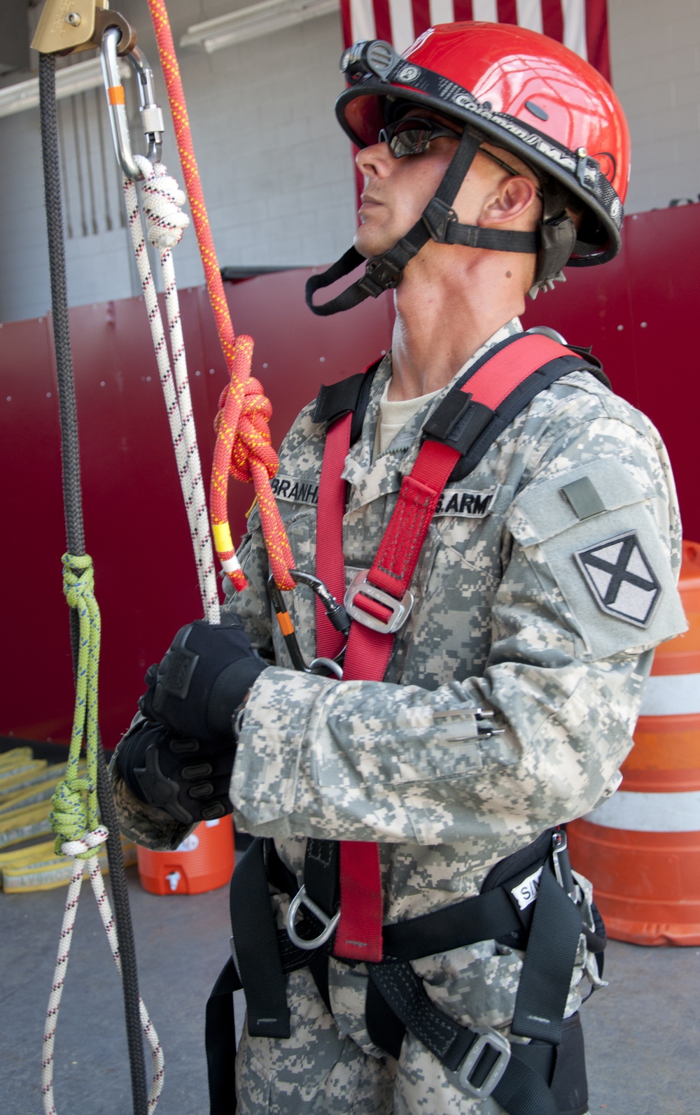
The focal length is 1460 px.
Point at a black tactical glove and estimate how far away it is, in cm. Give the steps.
Pixel: (202, 680)
Edge pixels: (170, 727), (240, 622)
Apparent size = √((240 − 170)² + (727 − 622)²) = 126 px
Real size ≈ 9.7 cm
Depth = focal length × real size ÷ apparent size = 1460 × 9.7 ÷ 126 = 112.4 cm
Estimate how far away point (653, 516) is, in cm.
110.8
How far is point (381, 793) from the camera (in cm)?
106.6
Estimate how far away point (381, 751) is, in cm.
106.3
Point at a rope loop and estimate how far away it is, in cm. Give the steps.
Pixel: (84, 717)
Edge pixels: (86, 555), (86, 857)
Apparent size = 857 − 555 = 302 px
Real size ≈ 24.4 cm
Depth = focal length × real size ÷ apparent size = 1460 × 24.4 ÷ 302 = 118.0 cm
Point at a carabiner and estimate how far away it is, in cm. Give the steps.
Pixel: (121, 107)
Edge pixels: (115, 27), (142, 178)
Apparent size = √((142 − 115)² + (178 − 27)²) = 153 px
Real size ≈ 12.0 cm
Depth = focal length × real size ÷ apparent size = 1460 × 12.0 ÷ 153 = 114.5 cm
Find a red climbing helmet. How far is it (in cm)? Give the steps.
Pixel: (504, 116)
Edge pixels: (336, 103), (626, 174)
Apparent size = √((626 − 336)² + (174 − 103)²) = 299 px
Real size ≈ 27.1 cm
Depth = focal length × real size ÷ apparent size = 1460 × 27.1 ÷ 299 = 132.3 cm
